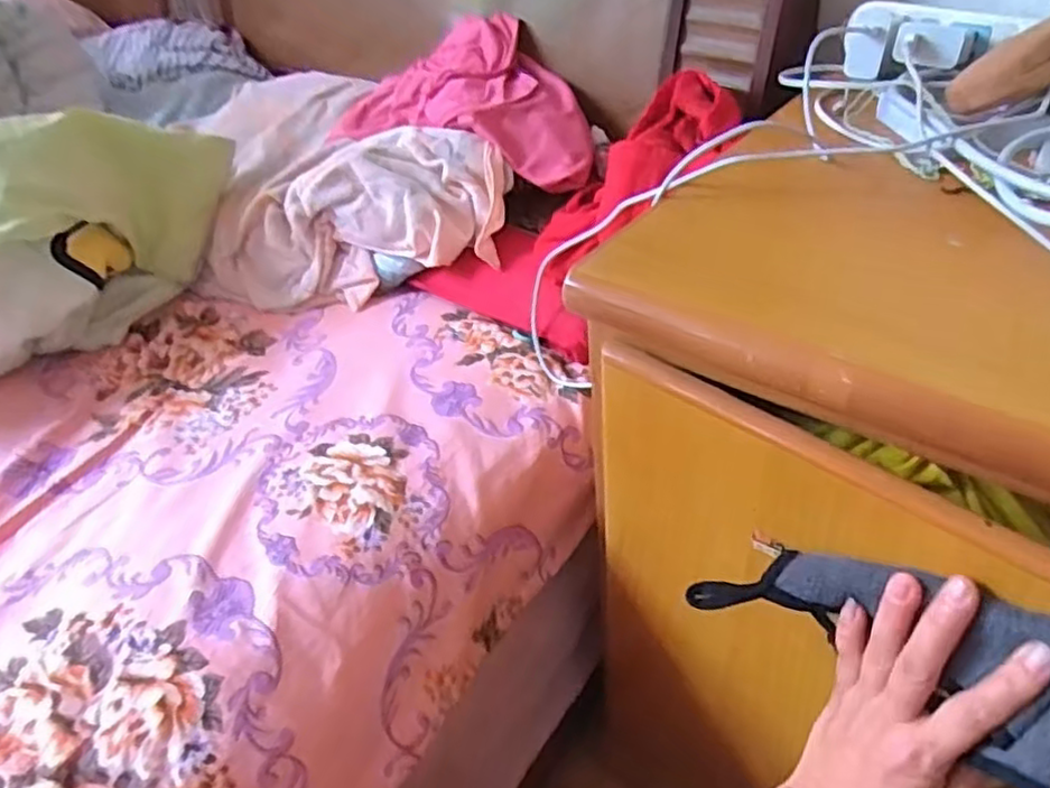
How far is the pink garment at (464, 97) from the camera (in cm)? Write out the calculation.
Opposite edges: (346, 112), (594, 174)
Real span ≈ 26.3 cm
Span in pixels = √((594 - 346)² + (174 - 112)²) = 256 px
Focal length ≈ 750 px
Distance from the camera = focal length · real span / span in pixels = 750 · 26.3 / 256 = 77.1 cm
